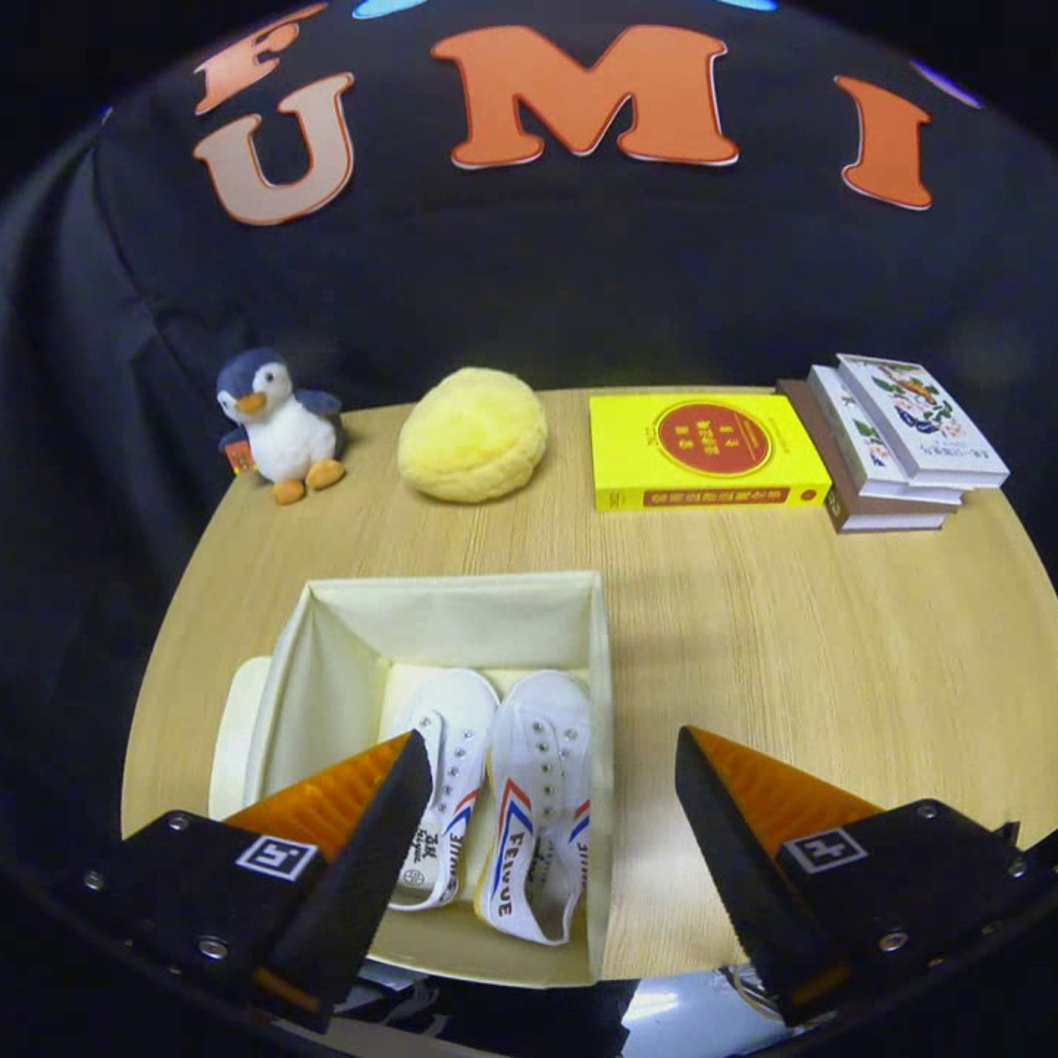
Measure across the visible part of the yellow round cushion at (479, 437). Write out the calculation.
Actual size: about 15.9 cm
Opposite edges: (405, 423), (548, 451)
Apparent size = sqrt((548 - 405)^2 + (451 - 423)^2) = 146 px
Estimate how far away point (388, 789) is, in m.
0.11
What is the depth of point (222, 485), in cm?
84.8
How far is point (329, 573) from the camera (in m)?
0.51
